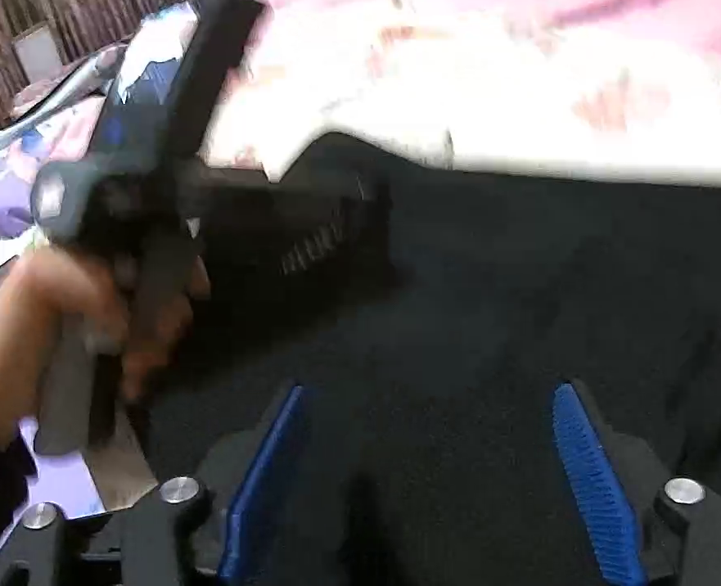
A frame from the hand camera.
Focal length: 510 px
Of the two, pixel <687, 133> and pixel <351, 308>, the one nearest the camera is pixel <351, 308>.
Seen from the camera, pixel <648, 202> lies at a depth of 21.4 cm.
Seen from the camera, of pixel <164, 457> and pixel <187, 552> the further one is pixel <164, 457>.
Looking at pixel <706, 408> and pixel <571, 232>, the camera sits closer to pixel <706, 408>.
